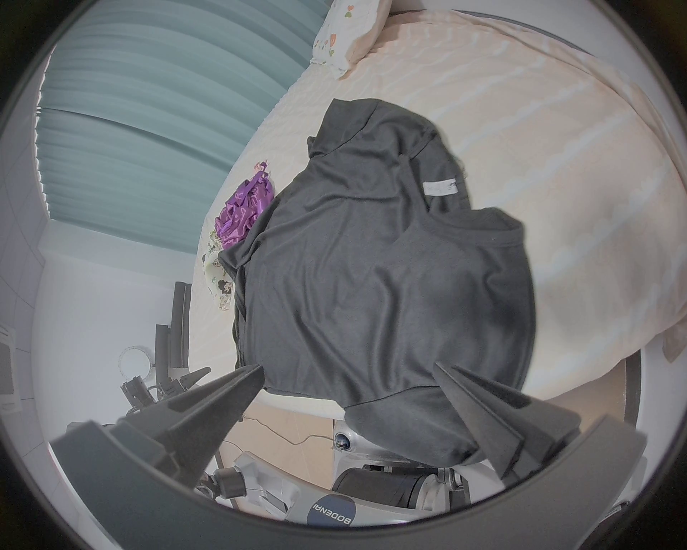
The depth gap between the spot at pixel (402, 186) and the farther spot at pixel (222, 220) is 370 mm.
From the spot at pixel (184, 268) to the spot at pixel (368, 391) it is 3167 mm.
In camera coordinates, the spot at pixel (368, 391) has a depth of 181 mm.
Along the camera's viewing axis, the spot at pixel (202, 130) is 1070 mm out.
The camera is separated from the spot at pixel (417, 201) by 187 mm.
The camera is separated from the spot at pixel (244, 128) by 1182 mm.
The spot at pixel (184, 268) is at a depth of 2251 mm.
